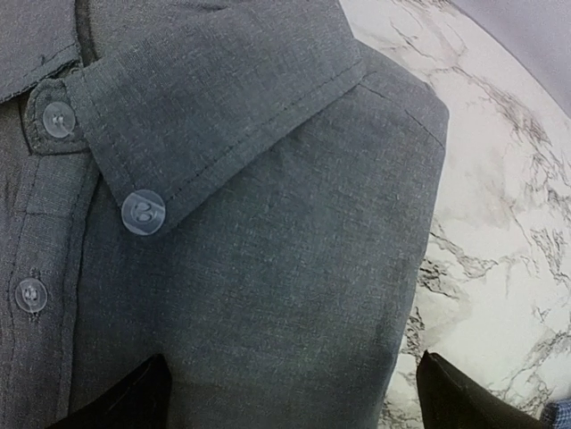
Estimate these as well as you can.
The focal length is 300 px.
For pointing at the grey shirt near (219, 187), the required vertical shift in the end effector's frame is up.
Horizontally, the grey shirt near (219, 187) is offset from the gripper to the left.
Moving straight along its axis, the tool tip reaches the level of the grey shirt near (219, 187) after 3.3 cm.
